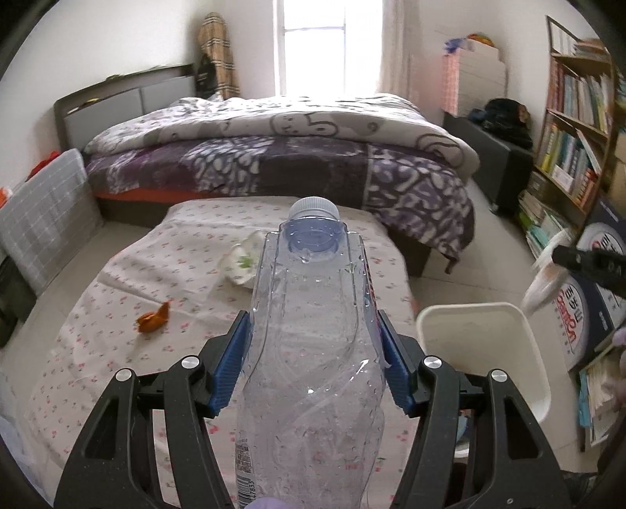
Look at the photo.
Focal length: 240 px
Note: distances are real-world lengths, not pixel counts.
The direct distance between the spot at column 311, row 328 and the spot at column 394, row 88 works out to 8.3 ft.
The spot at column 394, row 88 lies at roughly 6.0 ft from the camera.
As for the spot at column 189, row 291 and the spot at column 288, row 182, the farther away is the spot at column 288, row 182.
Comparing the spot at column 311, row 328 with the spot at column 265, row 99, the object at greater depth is the spot at column 265, row 99.
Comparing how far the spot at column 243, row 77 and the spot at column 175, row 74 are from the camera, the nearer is the spot at column 175, row 74.
